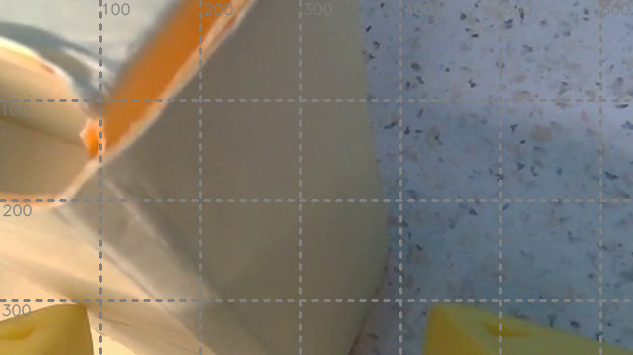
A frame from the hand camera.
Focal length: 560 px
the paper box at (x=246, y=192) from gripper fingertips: 40 millimeters.
